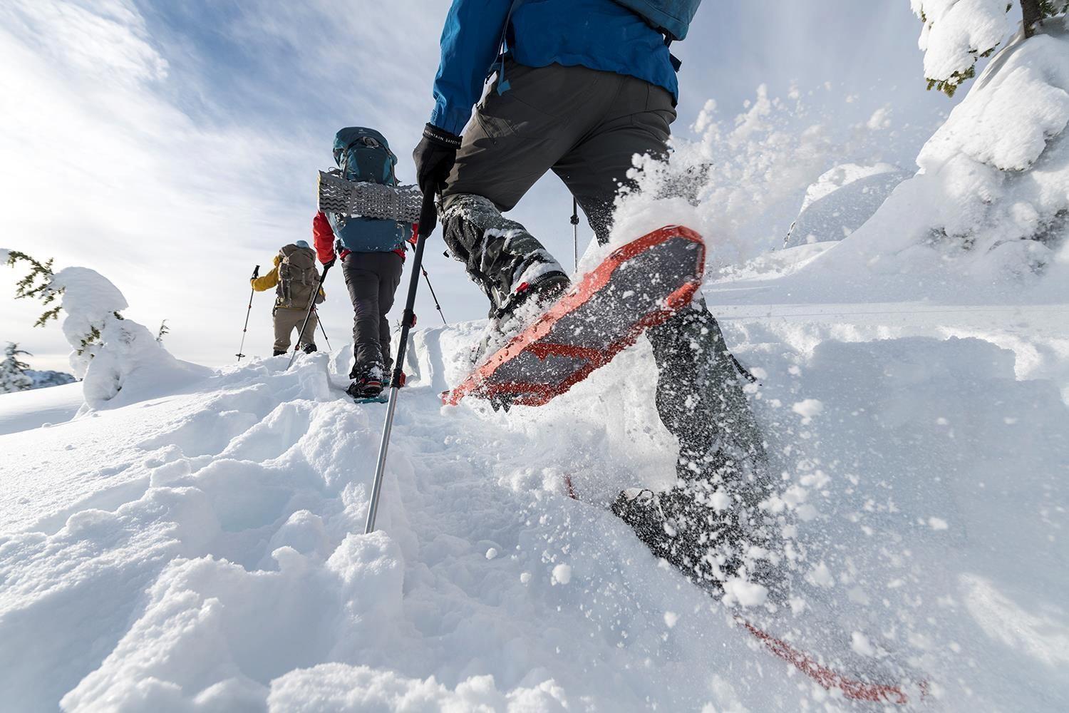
Quick one: is the blue backpack at [370, 169] under 0.7 ft wide? True or false?

false

How long is the snowshoe deck at [814, 664] physically, in feet? Number only.

1.9

Could you tell me how long the blue backpack at [370, 169] is in the real world, in feet? Number only.

2.1

From where this photo was taken, how far away is the blue backpack at [370, 169], in feet? Number only.

8.3

Which of the snowshoe deck at [814, 664] and the hiker in red jacket is the camera farther from?

hiker in red jacket

Could you estimate how far the trekking pole at [399, 360] is from the camera, in feet? Number only.

4.1

